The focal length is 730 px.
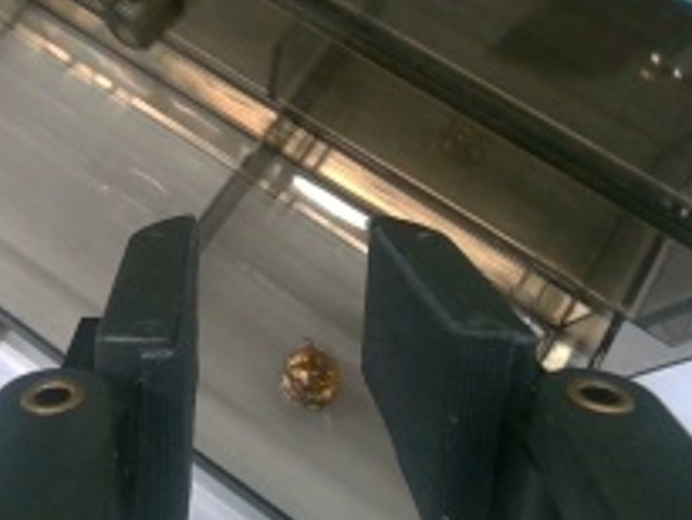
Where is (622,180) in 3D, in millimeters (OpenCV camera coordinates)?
(35, -11, 104)

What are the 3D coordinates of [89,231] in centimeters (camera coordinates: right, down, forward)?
(-5.7, -0.6, 15.6)

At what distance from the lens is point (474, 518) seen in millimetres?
83

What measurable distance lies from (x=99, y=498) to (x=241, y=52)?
0.302 ft

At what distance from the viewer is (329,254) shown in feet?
0.53

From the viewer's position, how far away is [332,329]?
6.23 inches

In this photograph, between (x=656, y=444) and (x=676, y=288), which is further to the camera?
(x=676, y=288)

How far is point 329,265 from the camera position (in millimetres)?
162

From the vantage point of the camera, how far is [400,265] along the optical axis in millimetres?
92

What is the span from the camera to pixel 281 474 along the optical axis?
14.7 cm

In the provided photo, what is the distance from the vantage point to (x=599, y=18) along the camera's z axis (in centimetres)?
8.3

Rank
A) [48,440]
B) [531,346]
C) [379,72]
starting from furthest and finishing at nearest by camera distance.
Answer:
[379,72]
[531,346]
[48,440]

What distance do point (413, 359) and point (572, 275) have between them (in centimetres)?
6.0

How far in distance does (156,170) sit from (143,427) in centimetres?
10.1

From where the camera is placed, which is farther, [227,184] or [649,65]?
[227,184]

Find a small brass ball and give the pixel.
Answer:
[305,373]

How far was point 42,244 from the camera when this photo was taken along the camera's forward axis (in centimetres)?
15.3

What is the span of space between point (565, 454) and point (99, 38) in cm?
14.2
